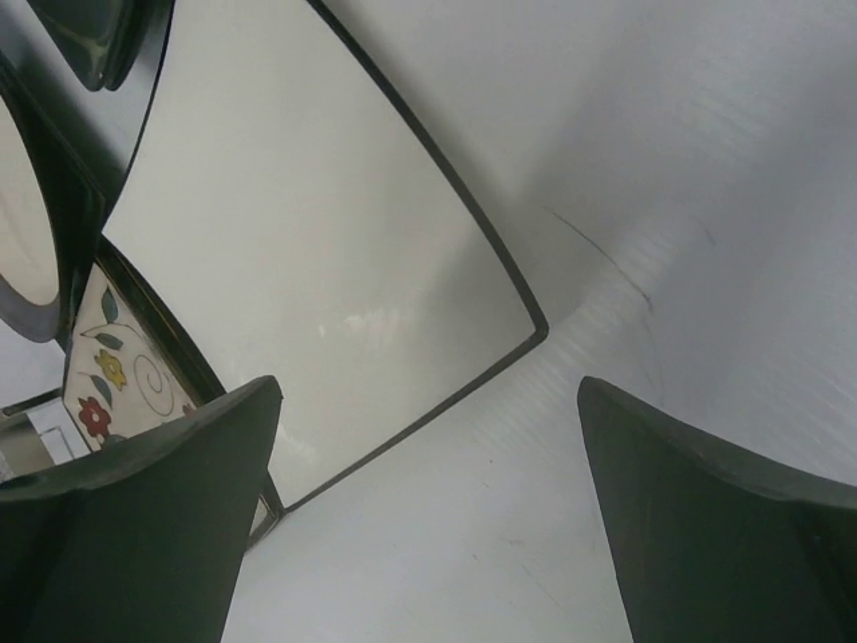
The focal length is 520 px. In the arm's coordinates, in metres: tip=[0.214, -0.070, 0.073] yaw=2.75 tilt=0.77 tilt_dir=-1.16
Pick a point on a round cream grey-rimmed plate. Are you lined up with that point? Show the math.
Round cream grey-rimmed plate: pixel (28, 251)
Going straight down, the gripper lands at: (513, 330)
Offset right in the image ≈ -0.422 m
Offset up in the image ≈ -0.022 m (measured parallel to the ground, though from here the point appears above the landing spot)
Image right, in the arm's axes = (cos(yaw), sin(yaw)) = (cos(2.75), sin(2.75)) = (-0.924, 0.382)
Image up, in the arm's axes = (-sin(yaw), cos(yaw)) = (-0.382, -0.924)
Move = offset right * image right + offset up * image up = -0.422 * (-0.924, 0.382) + (-0.022) * (-0.382, -0.924) = (0.398, -0.141) m
Goal = tip + move = (0.214, -0.070) + (0.398, -0.141) = (0.612, -0.211) m
Length of the move = sqrt(0.398^2 + (-0.141)^2) = 0.422 m
Lined up (within 0.02 m)? 0.422 >= 0.02, so no
